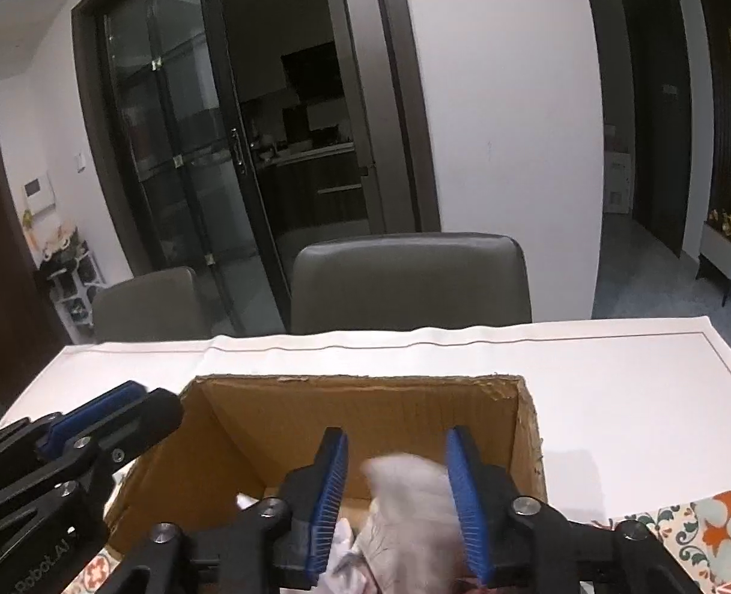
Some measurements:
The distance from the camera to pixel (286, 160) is 3171 millimetres.
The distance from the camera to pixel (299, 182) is 3255 millimetres.
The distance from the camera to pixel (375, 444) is 237 millimetres.
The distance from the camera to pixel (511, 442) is 210 millimetres.
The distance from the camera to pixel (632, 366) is 356 millimetres.
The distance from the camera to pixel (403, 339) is 496 millimetres.
